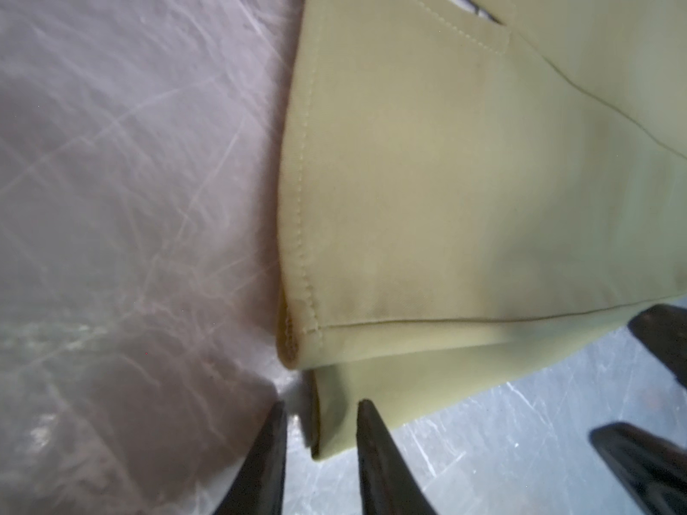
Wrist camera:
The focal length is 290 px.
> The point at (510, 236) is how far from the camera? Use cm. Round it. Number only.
14
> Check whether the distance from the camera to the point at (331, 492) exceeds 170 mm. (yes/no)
No
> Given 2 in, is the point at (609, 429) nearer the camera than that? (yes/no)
No
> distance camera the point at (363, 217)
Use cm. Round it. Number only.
10
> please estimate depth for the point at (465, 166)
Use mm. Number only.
122
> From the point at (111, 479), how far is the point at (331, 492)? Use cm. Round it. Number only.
7
